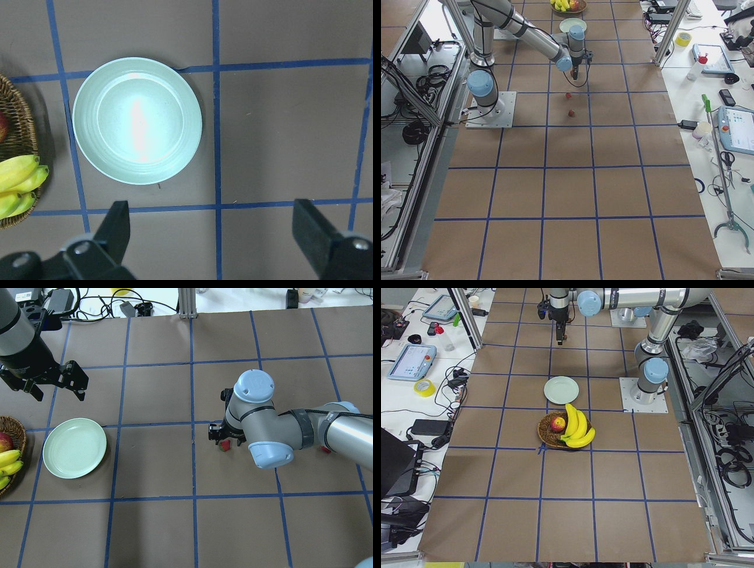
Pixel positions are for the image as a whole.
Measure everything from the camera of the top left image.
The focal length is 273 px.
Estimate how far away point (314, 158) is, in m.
0.45
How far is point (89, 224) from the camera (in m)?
0.49
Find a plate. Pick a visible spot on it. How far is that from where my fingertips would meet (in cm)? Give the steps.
Where the fingertips would meet: at (210, 205), depth ≈ 15.9 cm
Plate: at (137, 120), depth ≈ 43.2 cm
Ahead = object depth - fingertip depth = 43.2 - 15.9 = 27.3 cm
Right of the fingertips ≈ -9.7 cm
Down from the fingertips ≈ -6.9 cm
Total distance = sqrt(ahead^2 + right^2 + down^2) = sqrt(27.3^2 + (-9.7)^2 + (-6.9)^2) = 29.8 cm
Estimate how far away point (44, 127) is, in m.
0.44
